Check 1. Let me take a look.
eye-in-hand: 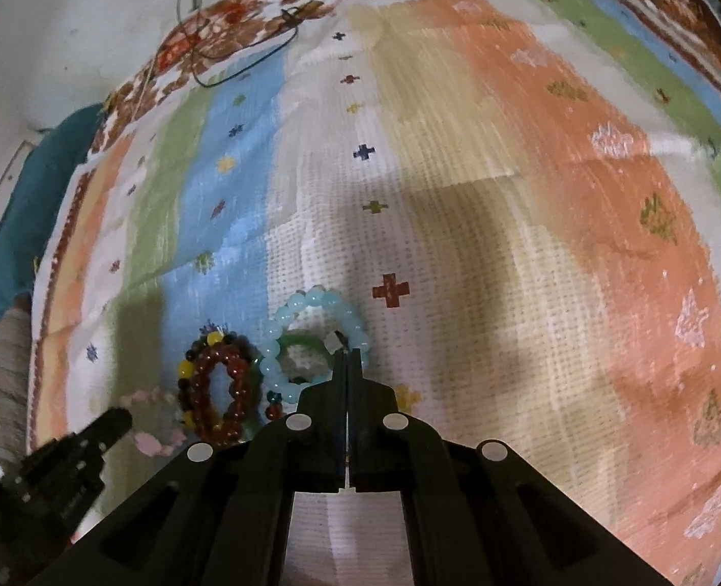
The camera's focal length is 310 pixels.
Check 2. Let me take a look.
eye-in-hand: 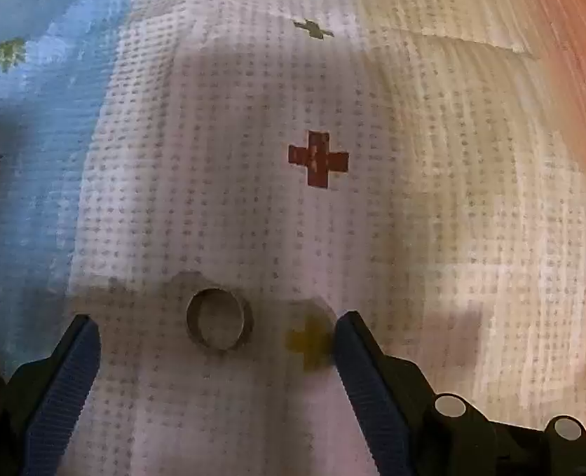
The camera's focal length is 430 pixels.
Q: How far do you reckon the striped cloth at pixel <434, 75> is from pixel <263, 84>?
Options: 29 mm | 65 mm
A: 65 mm
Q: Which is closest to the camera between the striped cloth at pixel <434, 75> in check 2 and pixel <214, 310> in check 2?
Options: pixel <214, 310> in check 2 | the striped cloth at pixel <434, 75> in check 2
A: pixel <214, 310> in check 2
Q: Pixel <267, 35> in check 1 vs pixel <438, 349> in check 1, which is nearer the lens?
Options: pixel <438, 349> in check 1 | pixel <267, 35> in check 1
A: pixel <438, 349> in check 1
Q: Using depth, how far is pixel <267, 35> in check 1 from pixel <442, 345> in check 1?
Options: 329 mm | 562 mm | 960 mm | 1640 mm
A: 562 mm
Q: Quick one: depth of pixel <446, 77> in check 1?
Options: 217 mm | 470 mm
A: 217 mm
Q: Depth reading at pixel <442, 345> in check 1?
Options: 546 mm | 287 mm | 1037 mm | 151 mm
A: 151 mm
